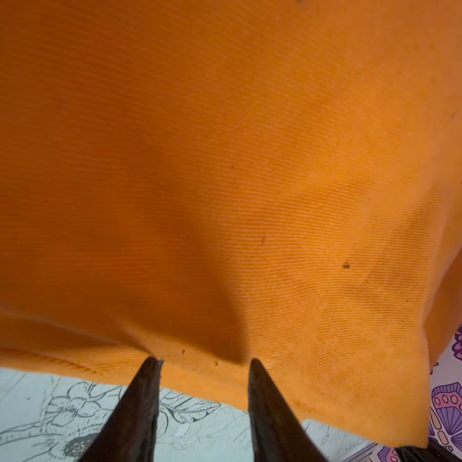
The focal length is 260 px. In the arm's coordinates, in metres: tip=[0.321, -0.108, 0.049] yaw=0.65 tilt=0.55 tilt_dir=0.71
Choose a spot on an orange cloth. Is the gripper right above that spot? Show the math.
Orange cloth: pixel (277, 118)
Spot straight below the gripper: (186, 342)
Offset right in the picture ≈ 0.022 m
Offset up in the picture ≈ 0.081 m
Picture right, in the arm's axes = (cos(yaw), sin(yaw)) = (cos(0.65), sin(0.65)) = (0.796, 0.605)
Picture up, in the arm's axes = (-sin(yaw), cos(yaw)) = (-0.605, 0.796)
Move = offset right · picture right + offset up · picture up = 0.022 · (0.796, 0.605) + 0.081 · (-0.605, 0.796) = (-0.031, 0.078) m
New position = tip + move = (0.321, -0.108) + (-0.031, 0.078) = (0.290, -0.030) m
Distance to move = √((-0.031)² + 0.078²) = 0.084 m
Lined up (within 0.02 m)? 0.084 ≥ 0.02, so no
